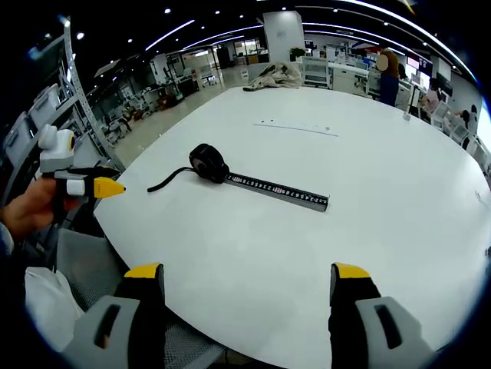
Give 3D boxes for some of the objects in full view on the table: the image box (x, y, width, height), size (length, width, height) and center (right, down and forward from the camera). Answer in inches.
1. black tape measure: [147, 144, 182, 67]; [16.5, 3.8, 3.3]; [-1.7, -0.7, 13.2] in

